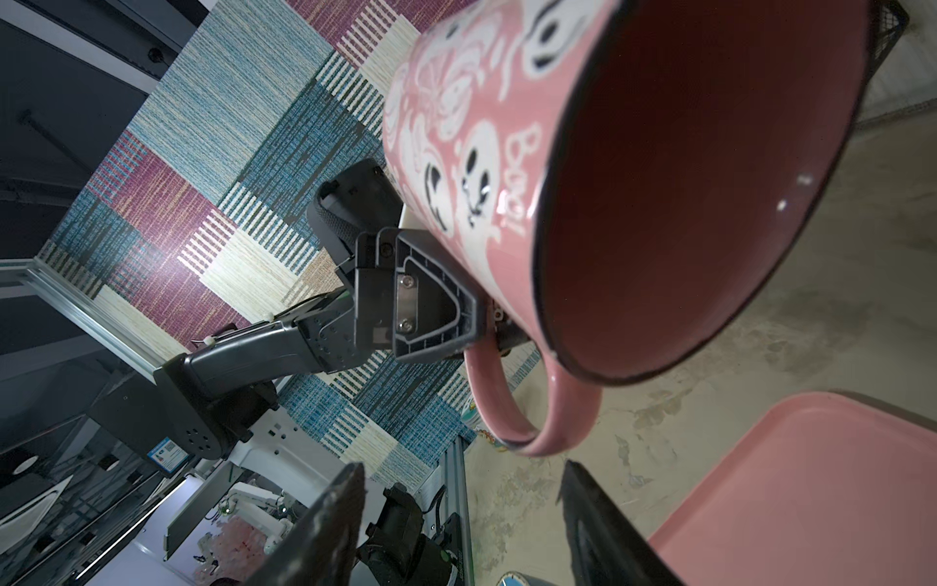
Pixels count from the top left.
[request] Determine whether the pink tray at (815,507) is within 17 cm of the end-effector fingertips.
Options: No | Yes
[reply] No
